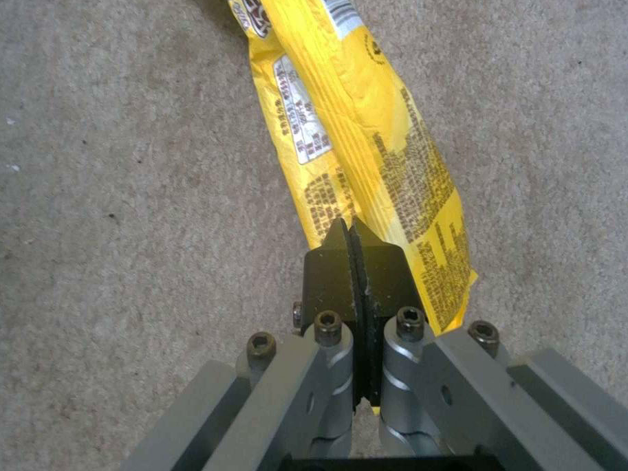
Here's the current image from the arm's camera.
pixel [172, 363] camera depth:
15 cm
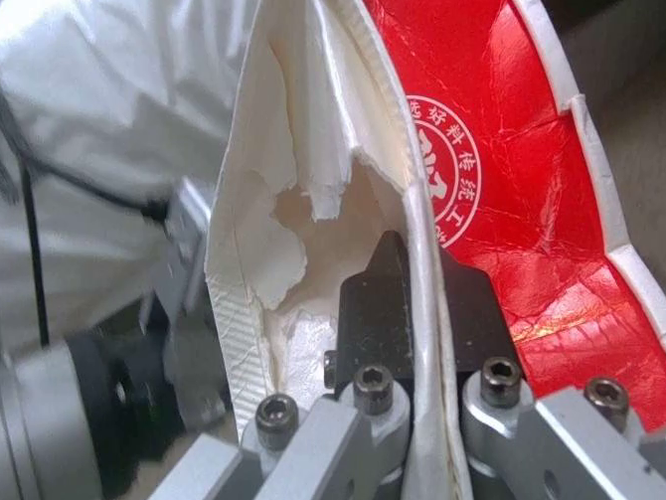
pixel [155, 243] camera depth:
58 cm
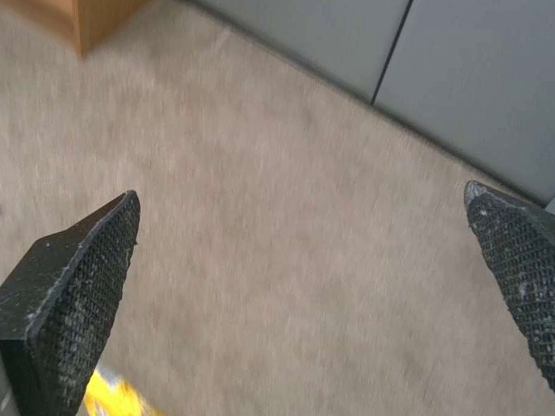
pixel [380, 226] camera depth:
72 cm
